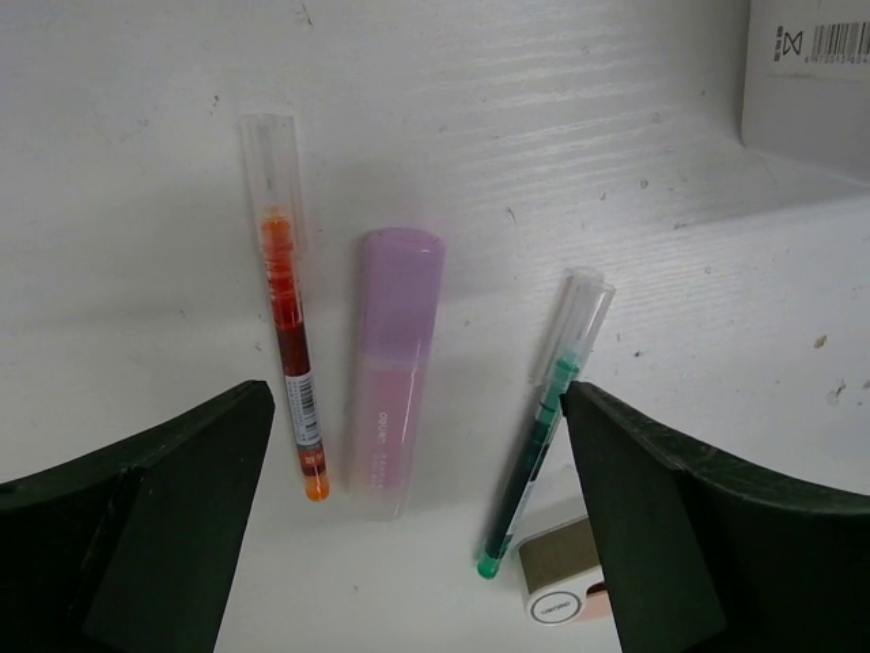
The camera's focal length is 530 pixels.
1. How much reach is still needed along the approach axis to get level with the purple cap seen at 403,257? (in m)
0.045 metres from the fingertips.
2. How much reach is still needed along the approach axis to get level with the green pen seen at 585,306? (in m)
0.043 metres from the fingertips.
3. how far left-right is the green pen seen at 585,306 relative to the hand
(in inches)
Roughly 2.2 inches right.
